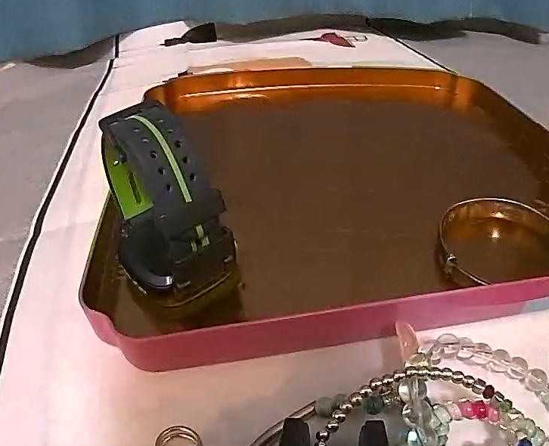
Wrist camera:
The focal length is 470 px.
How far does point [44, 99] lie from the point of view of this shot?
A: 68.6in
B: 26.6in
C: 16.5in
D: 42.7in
C
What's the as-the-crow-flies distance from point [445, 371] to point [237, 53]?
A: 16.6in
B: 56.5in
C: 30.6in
A
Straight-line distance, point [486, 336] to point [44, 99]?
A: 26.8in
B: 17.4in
B
